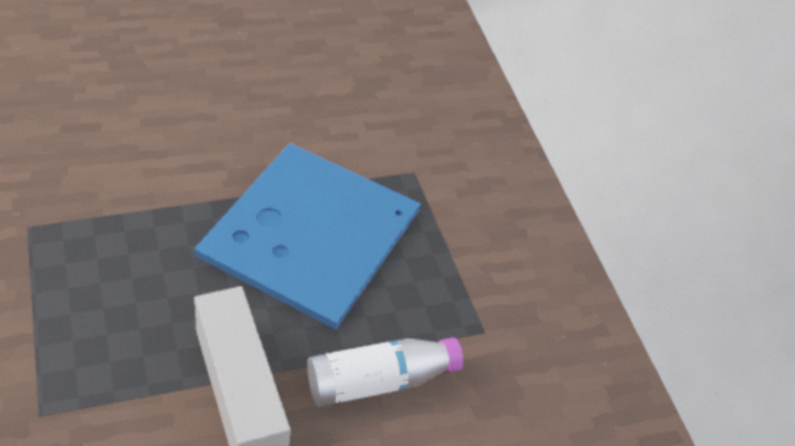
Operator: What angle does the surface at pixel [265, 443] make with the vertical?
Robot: 1°
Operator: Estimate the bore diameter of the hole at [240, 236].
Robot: 2 cm
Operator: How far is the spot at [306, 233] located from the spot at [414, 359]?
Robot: 20 cm
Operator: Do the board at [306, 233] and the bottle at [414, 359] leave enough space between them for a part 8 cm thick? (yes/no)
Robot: no
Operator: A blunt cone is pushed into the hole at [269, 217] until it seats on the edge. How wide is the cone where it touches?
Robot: 3 cm
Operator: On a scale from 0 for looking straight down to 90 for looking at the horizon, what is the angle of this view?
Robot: 41°
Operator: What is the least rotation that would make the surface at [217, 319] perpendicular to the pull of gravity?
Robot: 0°
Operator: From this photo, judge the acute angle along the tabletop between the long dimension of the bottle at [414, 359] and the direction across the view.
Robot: 18°
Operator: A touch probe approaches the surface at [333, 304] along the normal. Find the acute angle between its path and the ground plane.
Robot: 90°
